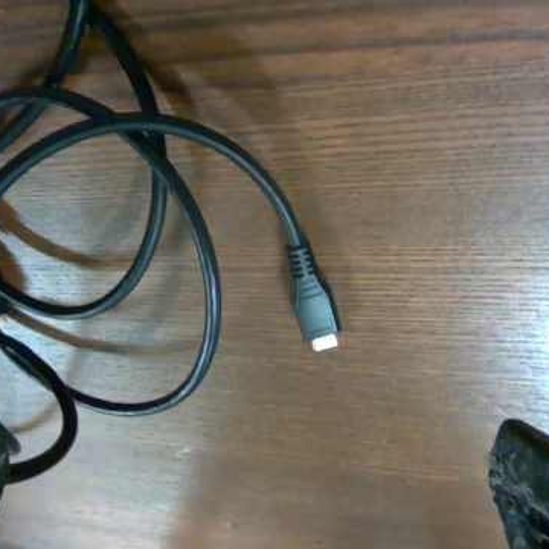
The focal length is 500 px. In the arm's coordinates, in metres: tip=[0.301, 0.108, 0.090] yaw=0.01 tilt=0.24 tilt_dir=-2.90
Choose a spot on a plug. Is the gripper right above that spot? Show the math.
Plug: pixel (314, 311)
Where the gripper would land: (309, 250)
Offset right in the picture ≈ 0.004 m
Offset up in the picture ≈ -0.022 m
Picture right, in the arm's axes = (cos(yaw), sin(yaw)) = (cos(0.01), sin(0.01)) = (1.000, 0.010)
Picture up, in the arm's axes = (-sin(yaw), cos(yaw)) = (-0.010, 1.000)
Move = offset right × picture right + offset up × picture up = 0.004 × (1.000, 0.010) + (-0.022) × (-0.010, 1.000) = (0.004, -0.022) m
Target = tip + move = (0.301, 0.108) + (0.004, -0.022) = (0.305, 0.086) m
Distance to move = √(0.004² + (-0.022)²) = 0.022 m
Lined up (within 0.02 m)? 0.022 ≥ 0.02, so no
